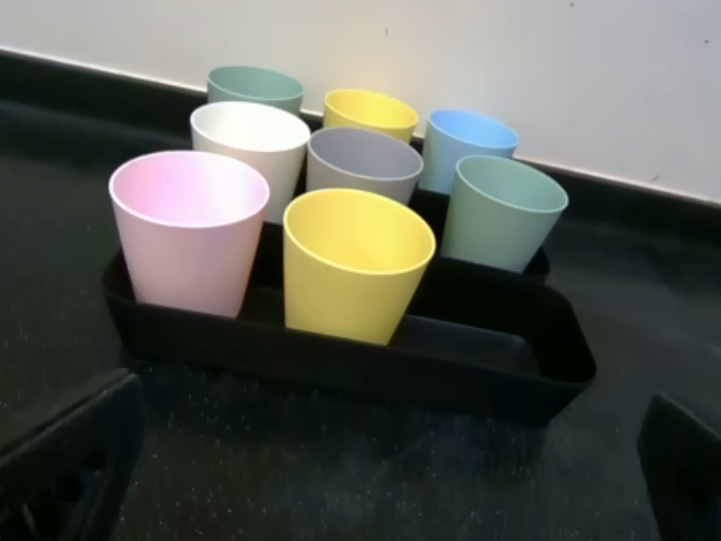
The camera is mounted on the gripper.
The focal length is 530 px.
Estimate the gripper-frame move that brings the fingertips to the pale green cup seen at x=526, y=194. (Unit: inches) right: 3.8 in, down: 2.2 in and forward: 11.2 in
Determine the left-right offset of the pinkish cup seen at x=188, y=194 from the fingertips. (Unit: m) left: 0.107 m
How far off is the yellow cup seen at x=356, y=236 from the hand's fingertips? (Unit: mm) 201 mm
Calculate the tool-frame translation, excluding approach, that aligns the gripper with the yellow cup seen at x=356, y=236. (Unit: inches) left: 0.7 in and down: 1.9 in
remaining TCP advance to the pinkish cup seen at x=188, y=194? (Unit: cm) 18.8 cm
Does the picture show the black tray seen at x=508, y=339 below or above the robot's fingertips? above
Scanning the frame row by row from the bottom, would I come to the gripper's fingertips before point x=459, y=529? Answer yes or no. no
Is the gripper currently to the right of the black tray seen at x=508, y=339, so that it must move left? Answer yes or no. no
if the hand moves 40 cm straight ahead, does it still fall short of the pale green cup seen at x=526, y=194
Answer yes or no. no
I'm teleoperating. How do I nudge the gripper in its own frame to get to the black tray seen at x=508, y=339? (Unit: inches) right: 3.2 in, down: 5.2 in and forward: 8.6 in
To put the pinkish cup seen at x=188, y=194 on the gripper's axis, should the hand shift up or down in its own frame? down
